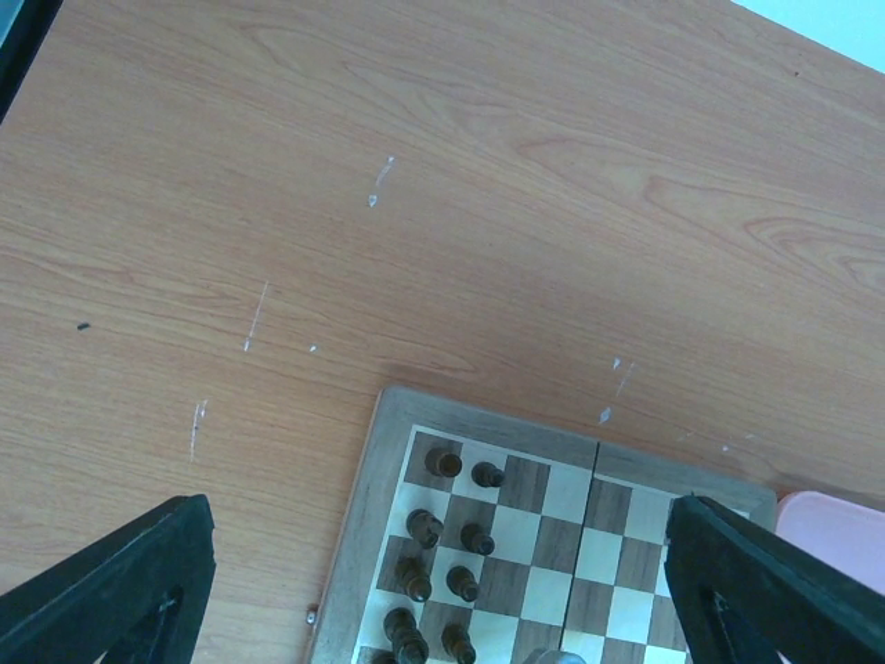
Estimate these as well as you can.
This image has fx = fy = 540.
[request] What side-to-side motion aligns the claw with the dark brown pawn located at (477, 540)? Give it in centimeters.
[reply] The off-center distance of the dark brown pawn located at (477, 540) from the gripper centerline is 2.1 centimeters to the right.
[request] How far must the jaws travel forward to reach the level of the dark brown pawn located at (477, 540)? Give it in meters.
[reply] The gripper's remaining advance to be level with the dark brown pawn located at (477, 540) is 0.152 meters.
